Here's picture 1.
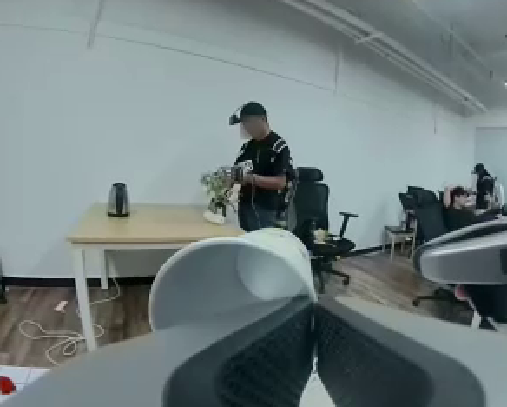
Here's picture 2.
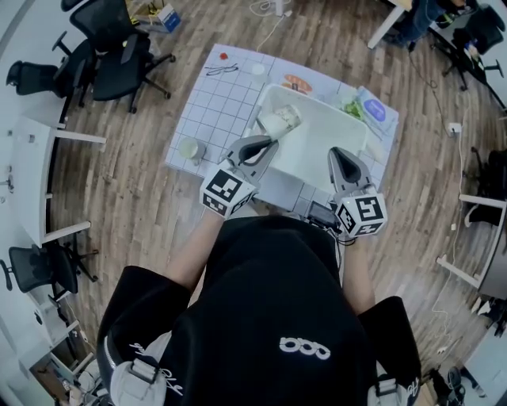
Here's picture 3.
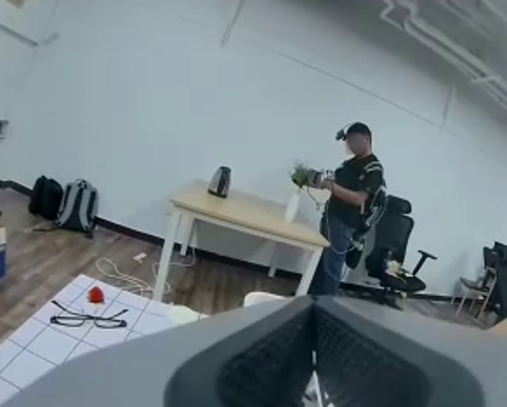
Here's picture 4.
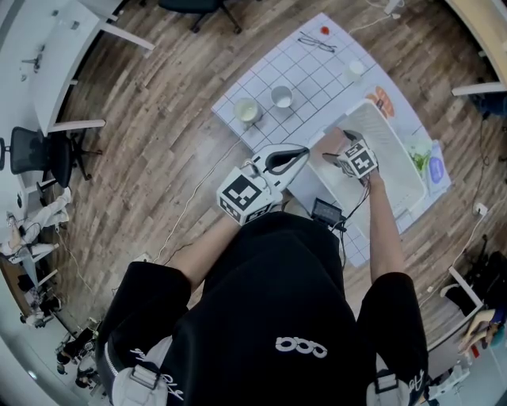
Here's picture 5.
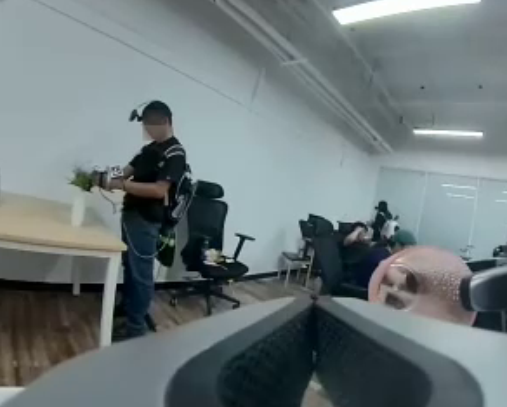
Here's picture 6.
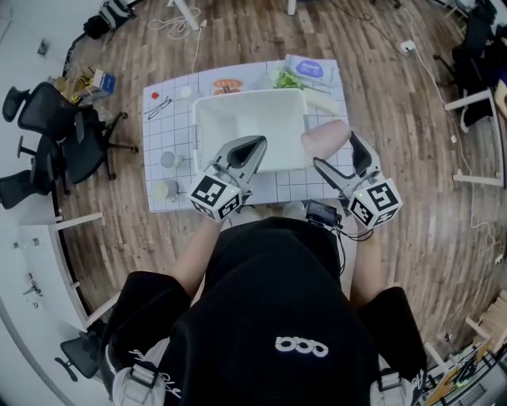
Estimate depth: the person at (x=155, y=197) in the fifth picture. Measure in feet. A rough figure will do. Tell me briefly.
5 ft or so.

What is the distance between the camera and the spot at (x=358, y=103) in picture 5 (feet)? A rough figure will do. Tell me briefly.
It's 14 ft away.

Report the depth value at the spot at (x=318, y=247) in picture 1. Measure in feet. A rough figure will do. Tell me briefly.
It's 8 ft away.

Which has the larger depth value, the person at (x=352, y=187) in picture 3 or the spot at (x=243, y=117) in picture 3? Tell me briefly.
That's the spot at (x=243, y=117) in picture 3.

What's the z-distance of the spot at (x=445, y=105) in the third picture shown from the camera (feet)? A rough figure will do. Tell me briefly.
Roughly 8 ft from the viewpoint.

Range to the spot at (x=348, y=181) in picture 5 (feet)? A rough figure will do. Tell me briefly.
That's 17 ft.

